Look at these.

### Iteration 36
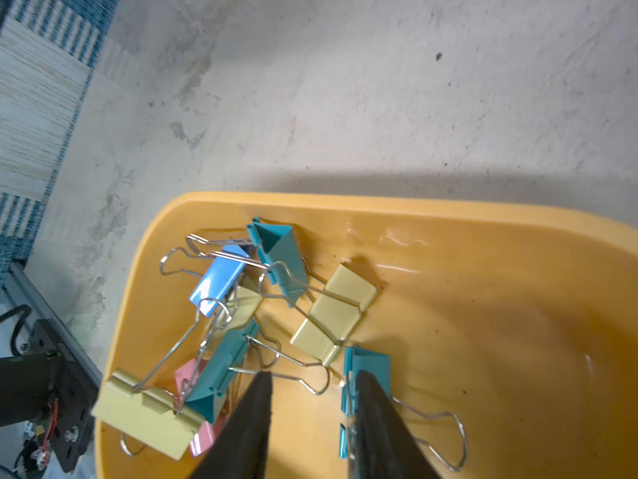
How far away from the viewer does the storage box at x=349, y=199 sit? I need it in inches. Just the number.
4.0
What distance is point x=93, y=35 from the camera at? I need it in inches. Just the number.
19.6
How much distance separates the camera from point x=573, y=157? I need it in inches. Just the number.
5.0

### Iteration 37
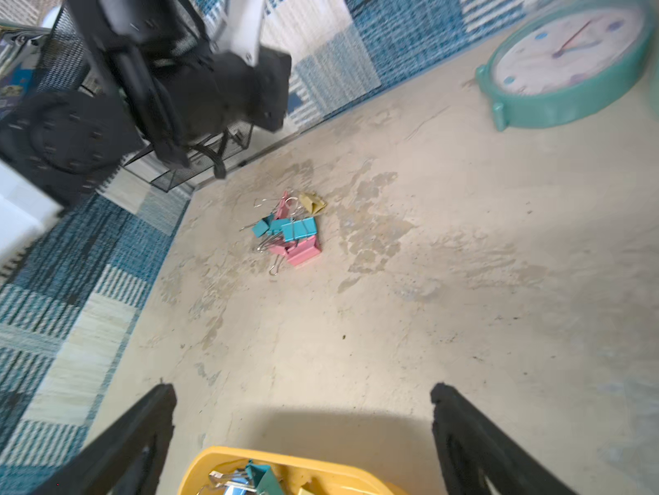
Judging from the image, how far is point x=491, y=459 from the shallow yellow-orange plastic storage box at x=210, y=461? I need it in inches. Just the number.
11.8
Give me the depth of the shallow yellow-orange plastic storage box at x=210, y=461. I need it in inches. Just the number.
10.7

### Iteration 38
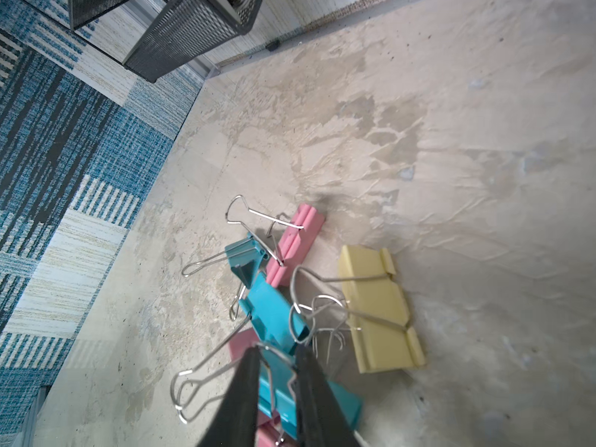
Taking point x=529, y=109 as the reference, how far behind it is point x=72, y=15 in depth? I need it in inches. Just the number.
7.0
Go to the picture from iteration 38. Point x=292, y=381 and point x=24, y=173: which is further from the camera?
point x=24, y=173
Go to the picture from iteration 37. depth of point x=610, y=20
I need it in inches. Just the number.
11.5
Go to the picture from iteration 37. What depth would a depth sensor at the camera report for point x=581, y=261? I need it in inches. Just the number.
9.6
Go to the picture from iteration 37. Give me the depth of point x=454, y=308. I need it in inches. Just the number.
10.9
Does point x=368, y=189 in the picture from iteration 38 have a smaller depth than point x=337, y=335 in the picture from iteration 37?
yes
